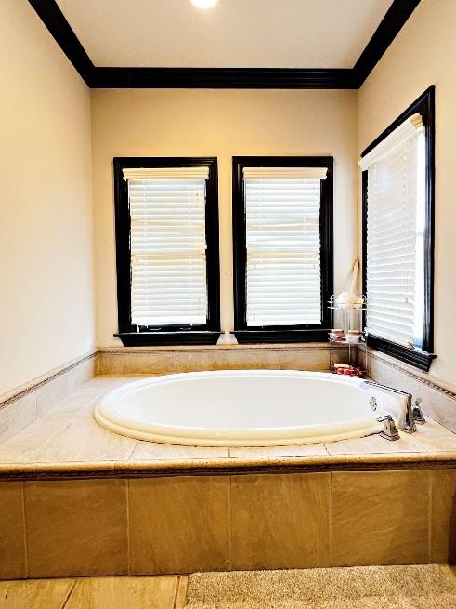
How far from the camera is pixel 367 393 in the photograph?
2.09m

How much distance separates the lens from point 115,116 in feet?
8.43

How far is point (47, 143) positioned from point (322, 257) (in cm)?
187

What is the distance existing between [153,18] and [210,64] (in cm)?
52

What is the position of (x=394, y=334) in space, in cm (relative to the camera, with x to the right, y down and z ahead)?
(97, 17, 214)

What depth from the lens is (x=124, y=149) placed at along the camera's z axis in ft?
8.51

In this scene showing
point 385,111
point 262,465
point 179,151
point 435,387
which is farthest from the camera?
point 179,151

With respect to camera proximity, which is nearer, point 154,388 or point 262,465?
point 262,465

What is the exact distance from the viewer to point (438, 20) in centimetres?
163

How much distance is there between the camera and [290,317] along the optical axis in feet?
8.83

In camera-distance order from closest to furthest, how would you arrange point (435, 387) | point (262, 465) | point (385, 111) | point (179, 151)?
point (262, 465), point (435, 387), point (385, 111), point (179, 151)

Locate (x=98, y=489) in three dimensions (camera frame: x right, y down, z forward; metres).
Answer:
(-0.49, 0.70, 1.41)

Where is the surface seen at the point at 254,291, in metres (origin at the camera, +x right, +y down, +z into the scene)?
(0.20, -0.10, 2.67)

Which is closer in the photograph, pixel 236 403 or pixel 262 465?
pixel 262 465

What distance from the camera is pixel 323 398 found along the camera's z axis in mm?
2313

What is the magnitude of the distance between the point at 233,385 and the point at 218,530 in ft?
3.50

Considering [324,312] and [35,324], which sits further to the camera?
[324,312]

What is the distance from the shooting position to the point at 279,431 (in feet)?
5.01

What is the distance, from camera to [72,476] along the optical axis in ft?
4.62

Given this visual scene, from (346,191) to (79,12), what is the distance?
1949 millimetres

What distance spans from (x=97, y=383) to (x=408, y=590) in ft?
6.39

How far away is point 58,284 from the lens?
211 cm

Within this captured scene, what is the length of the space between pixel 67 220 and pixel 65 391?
1011 mm
